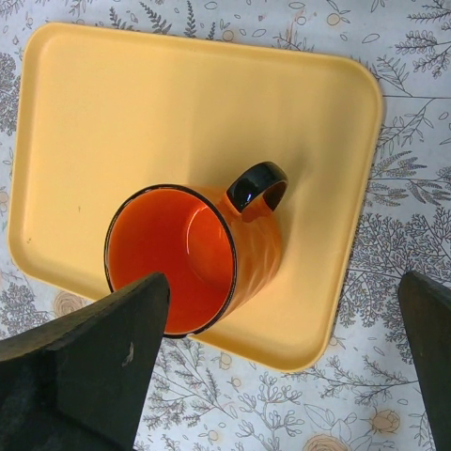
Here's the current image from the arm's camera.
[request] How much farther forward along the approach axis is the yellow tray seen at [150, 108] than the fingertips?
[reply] about 19.8 cm
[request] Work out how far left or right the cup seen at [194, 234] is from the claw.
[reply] 6.5 cm left
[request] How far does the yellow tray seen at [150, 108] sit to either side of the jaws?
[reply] 10.6 cm left
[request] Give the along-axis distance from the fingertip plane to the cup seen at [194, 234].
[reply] about 10.4 cm
